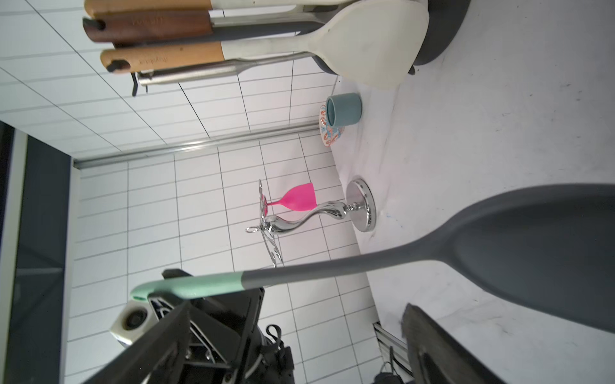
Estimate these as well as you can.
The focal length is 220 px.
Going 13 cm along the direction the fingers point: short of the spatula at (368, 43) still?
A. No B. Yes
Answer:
B.
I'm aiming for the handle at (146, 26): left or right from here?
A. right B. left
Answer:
B.
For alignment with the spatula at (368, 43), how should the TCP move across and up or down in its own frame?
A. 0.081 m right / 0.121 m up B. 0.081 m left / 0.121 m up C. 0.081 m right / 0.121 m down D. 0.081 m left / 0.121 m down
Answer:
A.
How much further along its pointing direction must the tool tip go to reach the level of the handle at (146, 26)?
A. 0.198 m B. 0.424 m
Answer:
A.
